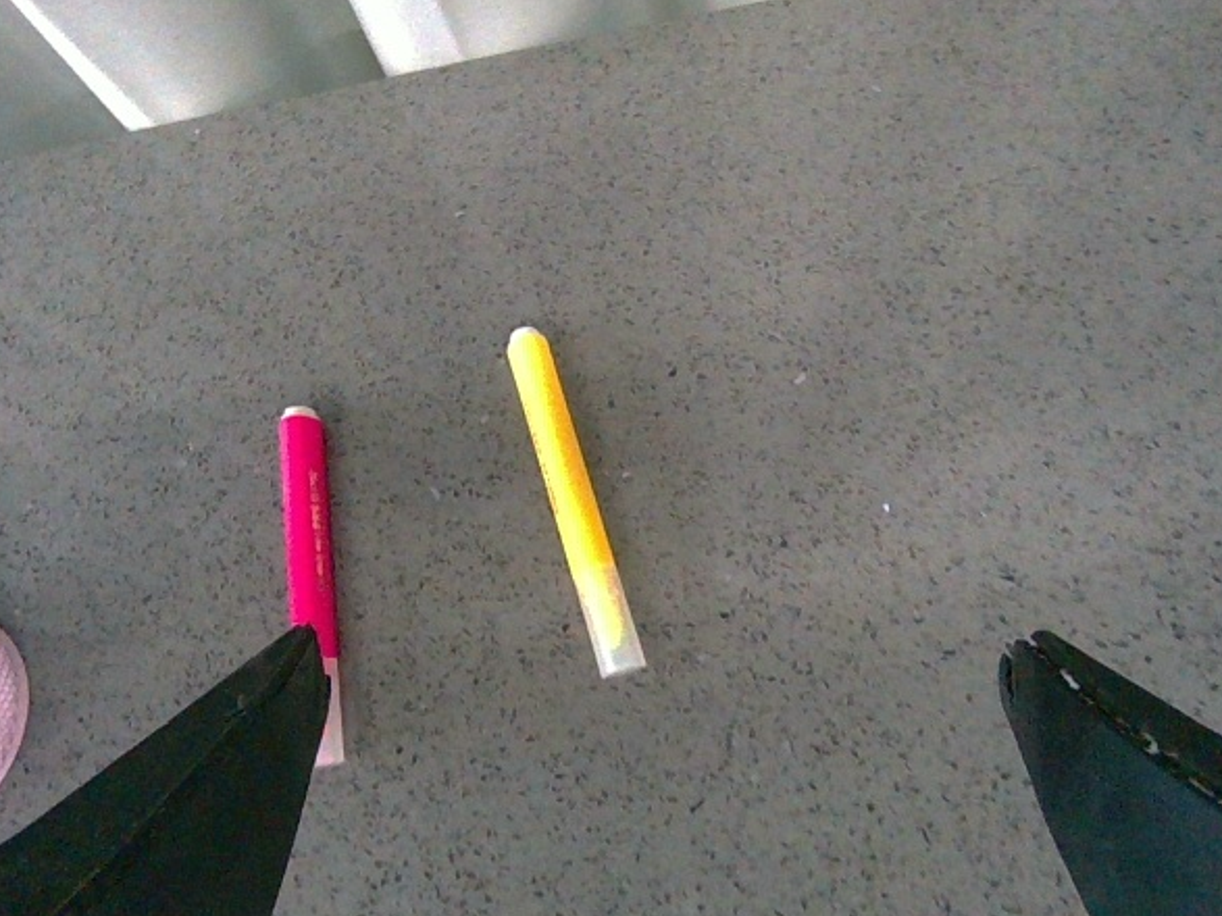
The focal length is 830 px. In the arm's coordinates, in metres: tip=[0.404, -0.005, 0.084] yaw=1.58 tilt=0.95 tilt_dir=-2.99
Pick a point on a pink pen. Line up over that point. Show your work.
Pink pen: at (304, 490)
Going straight down, the gripper lands at: (710, 760)
Offset right in the picture ≈ -0.143 m
Offset up in the picture ≈ 0.092 m
Picture right, in the arm's axes = (cos(yaw), sin(yaw)) = (cos(1.58), sin(1.58)) = (-0.009, 1.000)
Picture up, in the arm's axes = (-sin(yaw), cos(yaw)) = (-1.000, -0.009)
Move = offset right · picture right + offset up · picture up = -0.143 · (-0.009, 1.000) + 0.092 · (-1.000, -0.009) = (-0.091, -0.144) m
New position = tip + move = (0.404, -0.005) + (-0.091, -0.144) = (0.313, -0.149) m
Length of the move = √((-0.091)² + (-0.144)²) = 0.170 m
Lined up already (within 0.02 m)? 0.170 ≥ 0.02, so no
